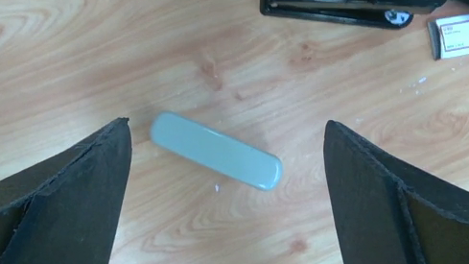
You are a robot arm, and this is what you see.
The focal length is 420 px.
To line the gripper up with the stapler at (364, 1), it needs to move 111 mm to the right.
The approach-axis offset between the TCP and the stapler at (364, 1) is 182 mm.
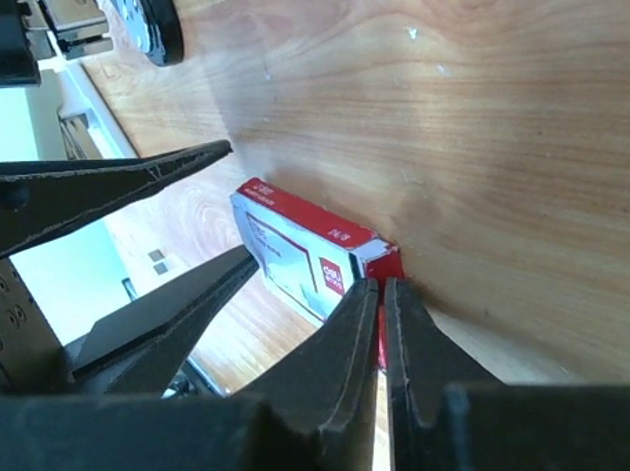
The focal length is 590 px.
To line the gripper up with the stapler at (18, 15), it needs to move 110 mm to the left.
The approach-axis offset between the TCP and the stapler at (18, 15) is 87 mm.
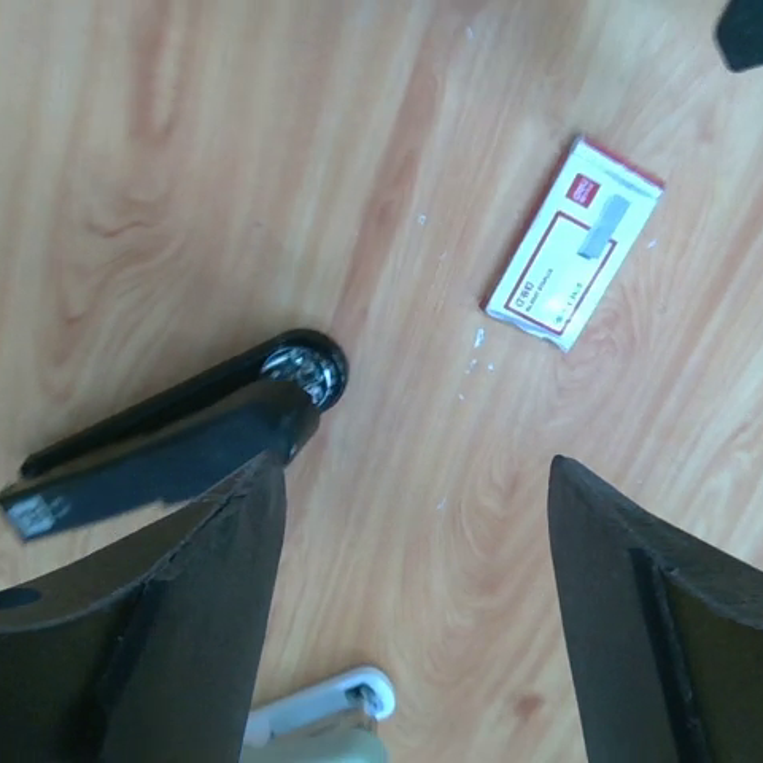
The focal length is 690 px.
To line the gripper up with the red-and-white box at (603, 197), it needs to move 69 mm to the right.
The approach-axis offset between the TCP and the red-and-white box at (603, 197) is 138 mm.
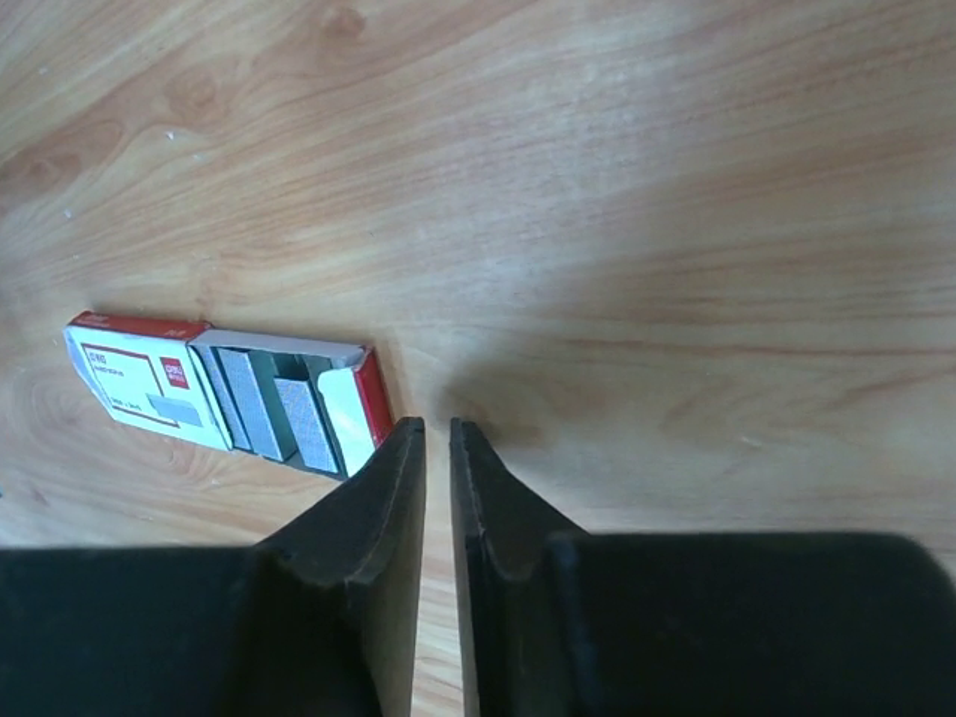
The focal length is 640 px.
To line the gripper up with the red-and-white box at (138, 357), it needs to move 88 mm to the left.
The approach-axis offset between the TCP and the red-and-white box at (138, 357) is 43 mm.
